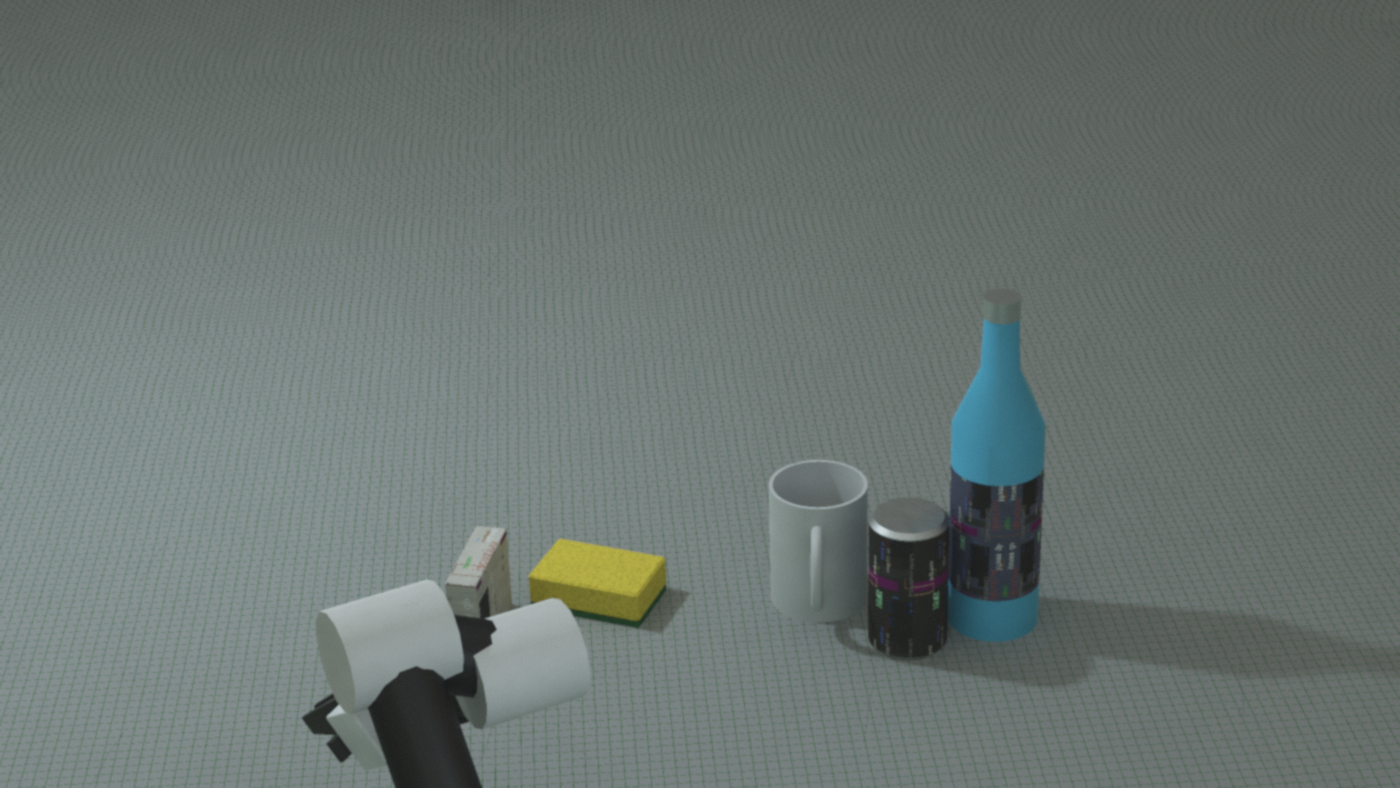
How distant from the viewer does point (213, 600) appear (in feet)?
7.04

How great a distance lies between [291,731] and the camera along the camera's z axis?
197.0cm

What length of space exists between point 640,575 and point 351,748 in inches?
17.50

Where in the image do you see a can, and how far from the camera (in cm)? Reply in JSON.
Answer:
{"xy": [908, 578], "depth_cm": 199.2}

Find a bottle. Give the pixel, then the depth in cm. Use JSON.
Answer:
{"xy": [996, 488], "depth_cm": 198.6}

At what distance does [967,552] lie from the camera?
202.6cm

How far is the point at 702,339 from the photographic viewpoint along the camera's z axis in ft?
8.44

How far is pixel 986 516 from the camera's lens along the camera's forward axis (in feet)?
6.56

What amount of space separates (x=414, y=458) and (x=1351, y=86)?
4.740 feet

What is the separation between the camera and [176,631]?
2.10 meters

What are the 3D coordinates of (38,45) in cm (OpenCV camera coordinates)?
(-92.8, -48.9, 345.2)

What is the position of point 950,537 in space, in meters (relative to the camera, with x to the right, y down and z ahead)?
(0.208, 0.119, 2.046)

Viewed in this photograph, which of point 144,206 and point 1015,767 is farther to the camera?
point 144,206

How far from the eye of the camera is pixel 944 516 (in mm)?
2000

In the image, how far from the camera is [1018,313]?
1945mm

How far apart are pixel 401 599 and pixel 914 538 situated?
1.762 feet

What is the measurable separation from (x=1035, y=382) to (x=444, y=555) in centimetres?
64.2

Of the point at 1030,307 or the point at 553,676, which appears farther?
the point at 1030,307
